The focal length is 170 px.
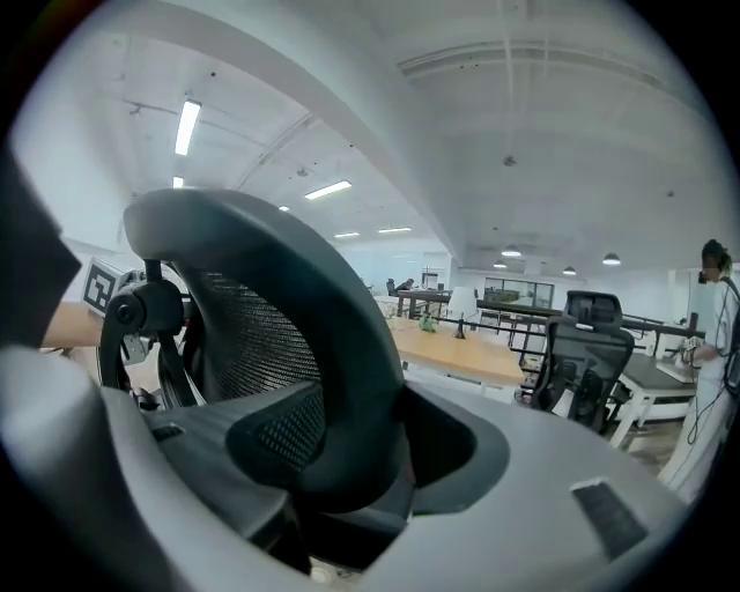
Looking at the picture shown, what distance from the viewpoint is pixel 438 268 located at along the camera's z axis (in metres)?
5.287

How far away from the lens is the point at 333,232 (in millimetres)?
6589

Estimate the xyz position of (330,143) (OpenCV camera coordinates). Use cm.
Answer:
(-68.5, -262.2, 243.1)

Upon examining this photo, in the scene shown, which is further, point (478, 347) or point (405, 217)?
point (405, 217)

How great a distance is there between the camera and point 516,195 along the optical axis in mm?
2933

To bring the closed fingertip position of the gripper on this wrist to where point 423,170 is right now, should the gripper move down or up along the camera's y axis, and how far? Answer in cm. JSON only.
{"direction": "up", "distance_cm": 152.9}

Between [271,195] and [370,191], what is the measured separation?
9.608ft

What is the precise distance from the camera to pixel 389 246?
600.3cm

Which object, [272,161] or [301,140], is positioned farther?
[272,161]

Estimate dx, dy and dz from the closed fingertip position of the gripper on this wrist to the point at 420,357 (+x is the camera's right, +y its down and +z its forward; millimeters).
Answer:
(266, 271, 731)

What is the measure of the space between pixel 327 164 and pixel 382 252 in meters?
3.577

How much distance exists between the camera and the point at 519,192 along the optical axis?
9.158 ft

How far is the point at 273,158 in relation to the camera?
2.703m

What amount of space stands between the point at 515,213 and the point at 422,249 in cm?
292.7

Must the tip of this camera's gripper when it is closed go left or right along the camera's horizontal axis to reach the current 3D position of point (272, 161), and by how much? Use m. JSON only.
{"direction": "left", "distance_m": 1.985}

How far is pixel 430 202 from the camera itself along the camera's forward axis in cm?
210.0

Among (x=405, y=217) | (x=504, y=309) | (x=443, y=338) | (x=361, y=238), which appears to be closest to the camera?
(x=443, y=338)

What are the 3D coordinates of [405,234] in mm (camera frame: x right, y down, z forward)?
(1214, -2046, 5654)

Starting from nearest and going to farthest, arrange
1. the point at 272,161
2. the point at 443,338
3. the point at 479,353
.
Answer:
the point at 479,353 → the point at 443,338 → the point at 272,161

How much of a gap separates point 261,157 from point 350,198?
264.6cm

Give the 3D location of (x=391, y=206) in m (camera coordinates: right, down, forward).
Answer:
(0.671, -2.700, 4.973)

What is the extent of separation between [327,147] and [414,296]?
301.3cm

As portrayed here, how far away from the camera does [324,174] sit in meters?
3.414

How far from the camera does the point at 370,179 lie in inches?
143.12

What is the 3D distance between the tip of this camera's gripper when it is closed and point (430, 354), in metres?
0.861

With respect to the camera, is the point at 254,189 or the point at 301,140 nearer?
the point at 301,140

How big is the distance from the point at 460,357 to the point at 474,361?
7.3 cm
